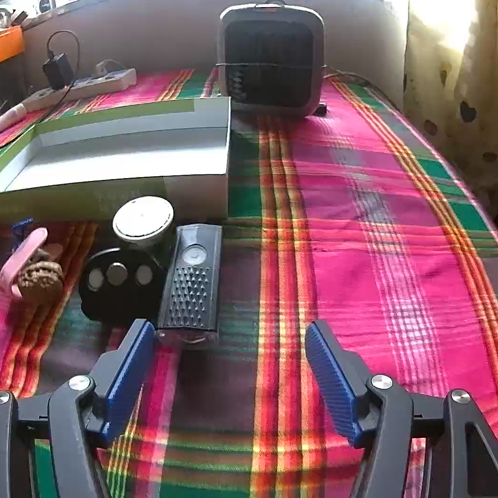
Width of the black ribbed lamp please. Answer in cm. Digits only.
2.5

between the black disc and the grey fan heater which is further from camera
grey fan heater

